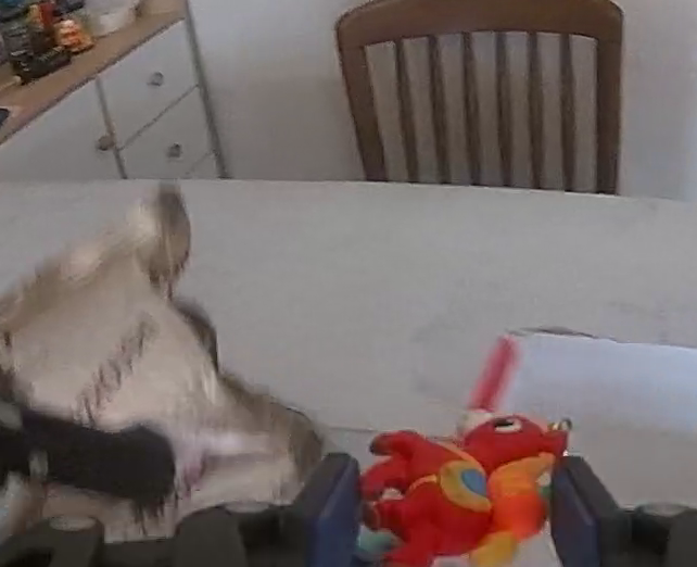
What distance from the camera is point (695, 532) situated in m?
0.088

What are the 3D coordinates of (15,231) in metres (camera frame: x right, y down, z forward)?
(-0.346, -0.053, 0.787)

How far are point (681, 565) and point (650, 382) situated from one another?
0.872 feet

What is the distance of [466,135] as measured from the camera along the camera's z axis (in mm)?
1314

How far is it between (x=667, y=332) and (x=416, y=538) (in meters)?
0.407

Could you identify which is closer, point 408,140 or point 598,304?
point 598,304

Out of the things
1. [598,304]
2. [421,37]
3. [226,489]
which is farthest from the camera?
[421,37]

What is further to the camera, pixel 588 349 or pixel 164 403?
pixel 588 349

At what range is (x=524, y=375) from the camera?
1.151 ft

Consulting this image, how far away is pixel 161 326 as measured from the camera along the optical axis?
0.644ft

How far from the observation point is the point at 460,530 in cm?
12.9

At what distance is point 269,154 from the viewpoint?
1.538m

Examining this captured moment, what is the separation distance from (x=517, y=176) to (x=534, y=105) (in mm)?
130

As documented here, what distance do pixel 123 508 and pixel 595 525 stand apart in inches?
4.31

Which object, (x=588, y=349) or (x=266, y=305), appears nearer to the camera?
(x=588, y=349)

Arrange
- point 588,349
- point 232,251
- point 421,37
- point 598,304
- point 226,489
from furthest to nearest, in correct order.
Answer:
point 421,37 > point 232,251 > point 598,304 > point 588,349 > point 226,489

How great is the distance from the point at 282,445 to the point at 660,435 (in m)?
0.218

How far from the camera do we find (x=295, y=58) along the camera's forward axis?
140.6cm

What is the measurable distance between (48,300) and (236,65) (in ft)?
4.340

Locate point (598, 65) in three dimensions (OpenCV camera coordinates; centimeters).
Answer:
(36.8, -32.9, 113.8)

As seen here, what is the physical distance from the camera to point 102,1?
1.305 meters

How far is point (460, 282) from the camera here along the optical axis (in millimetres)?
576

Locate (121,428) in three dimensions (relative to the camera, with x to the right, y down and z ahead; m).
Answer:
(-0.050, 0.031, 0.171)
